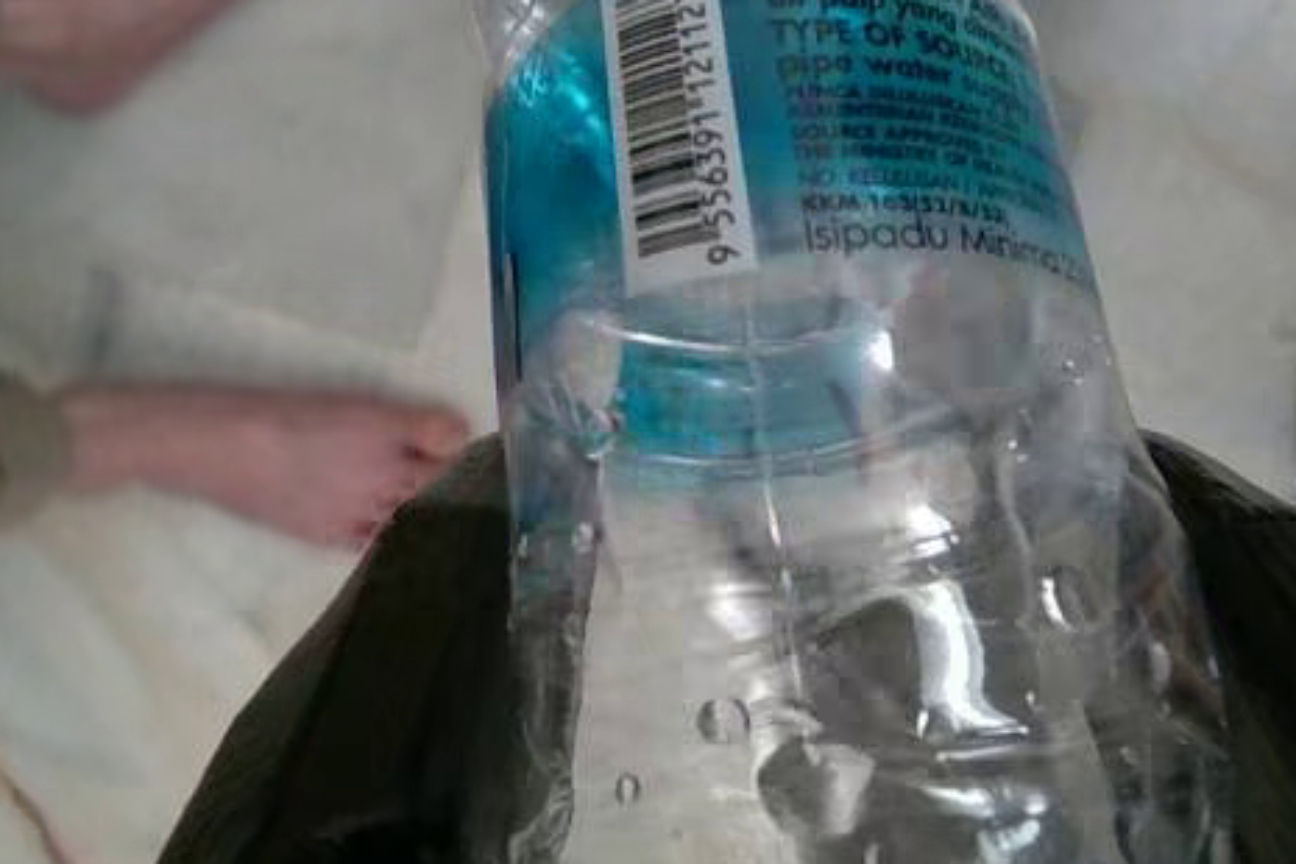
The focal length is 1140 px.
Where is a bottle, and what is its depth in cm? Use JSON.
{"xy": [873, 714], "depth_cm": 7.4}
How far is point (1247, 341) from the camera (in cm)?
60.8
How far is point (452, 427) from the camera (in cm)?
66.3
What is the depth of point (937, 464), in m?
0.075
